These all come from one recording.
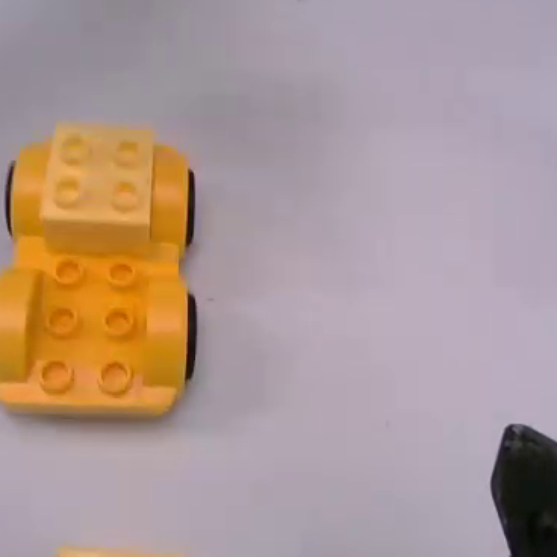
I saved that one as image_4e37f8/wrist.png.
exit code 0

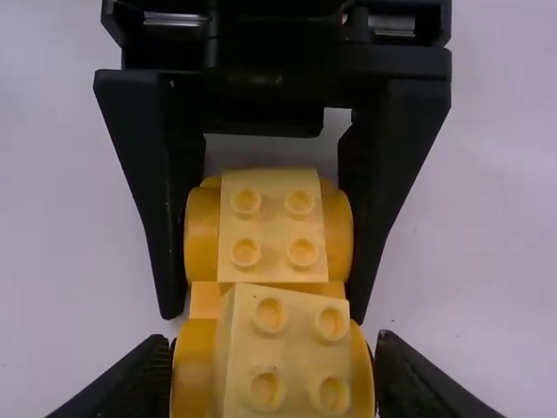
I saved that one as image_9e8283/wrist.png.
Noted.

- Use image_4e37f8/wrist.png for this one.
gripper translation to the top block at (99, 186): left 1.2 inches, up 0.5 inches, forward 3.7 inches
